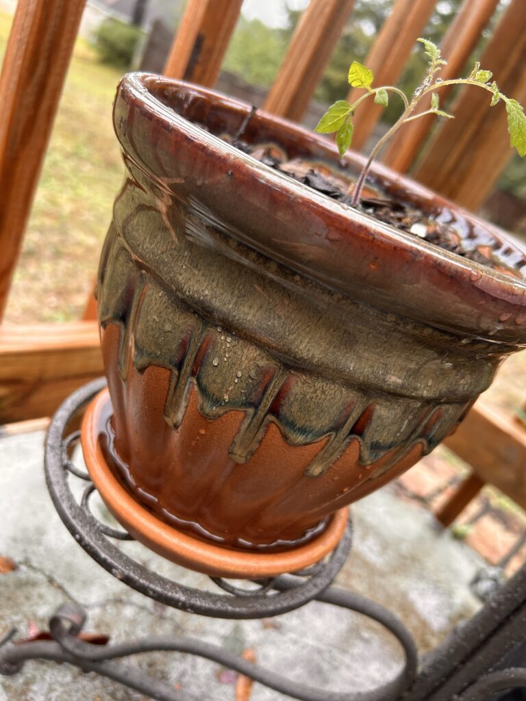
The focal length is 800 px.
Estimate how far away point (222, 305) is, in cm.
44.5
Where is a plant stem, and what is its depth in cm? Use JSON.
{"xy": [407, 118], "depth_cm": 51.1}
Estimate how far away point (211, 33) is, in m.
0.732
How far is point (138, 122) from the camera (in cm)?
43.1
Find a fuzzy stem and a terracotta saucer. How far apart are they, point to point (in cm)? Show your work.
Fuzzy stem: at (377, 150), depth ≈ 51.8 cm
Terracotta saucer: at (182, 541), depth ≈ 51.5 cm
Gap across the image ≈ 28.1 cm
Depth gap = 51.8 - 51.5 = 0.3 cm
Distance = sqrt(gap across the image^2 + depth gap^2) = sqrt(28.1^2 + 0.3^2) = 28.1 cm
